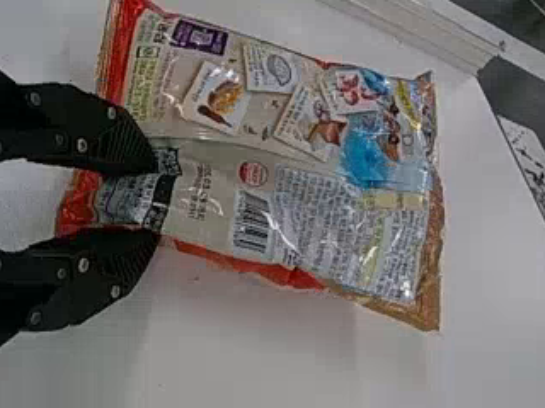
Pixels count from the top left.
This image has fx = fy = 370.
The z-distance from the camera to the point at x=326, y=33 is 396 millimetres.
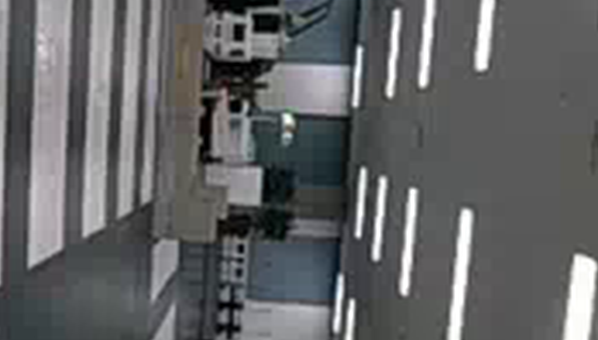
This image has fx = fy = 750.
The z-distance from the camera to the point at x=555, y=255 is 4665 millimetres.
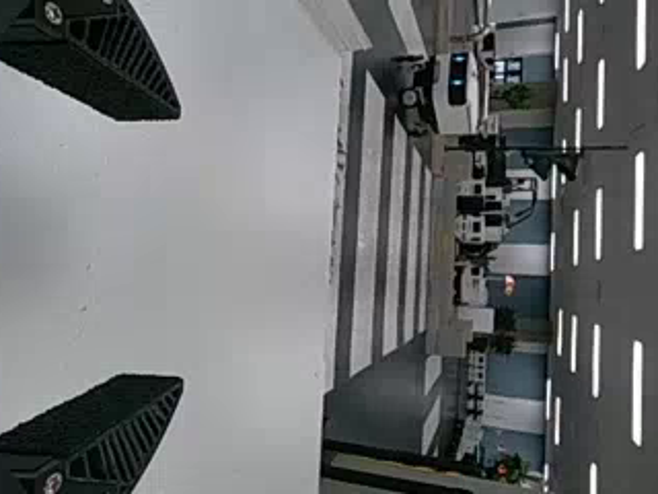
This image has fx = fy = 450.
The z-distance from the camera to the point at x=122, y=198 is 287 millimetres.
